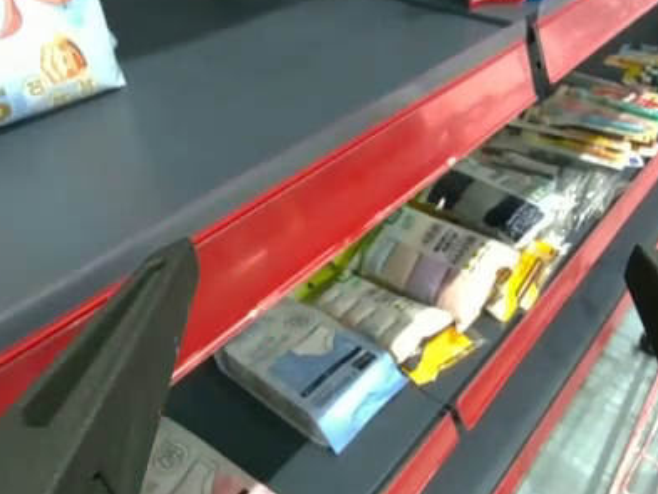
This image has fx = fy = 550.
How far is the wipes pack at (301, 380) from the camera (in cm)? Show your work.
True size ≈ 12.4 cm
Edge pixels: (276, 412), (344, 327)
Size in the image = √((344 − 276)² + (412 − 327)²) = 109 px
Distance = focal length × true size / size in the image = 550 × 12.4 / 109 = 62.6 cm
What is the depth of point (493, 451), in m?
0.997
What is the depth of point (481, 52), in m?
0.306
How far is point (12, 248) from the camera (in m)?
0.183
